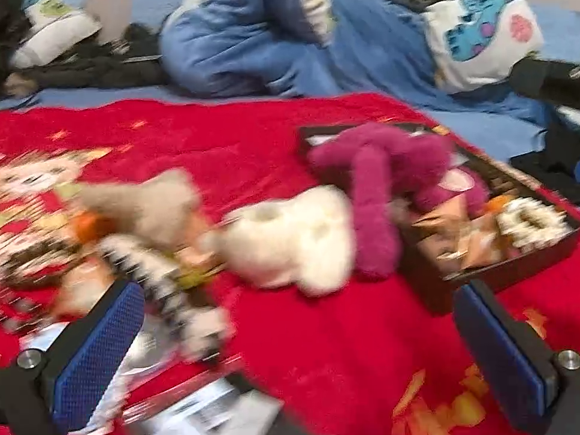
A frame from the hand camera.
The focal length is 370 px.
Were the magenta plush near column 388, row 163 exchanged with an item placed at the very middle of the picture, in which direction, right or left, would the magenta plush near column 388, row 163 be carried?
Answer: Left
Suppose the magenta plush near column 388, row 163 gets flicked horizontally so it leaves the picture as soon as possible. Does it go right or left?
Answer: Right
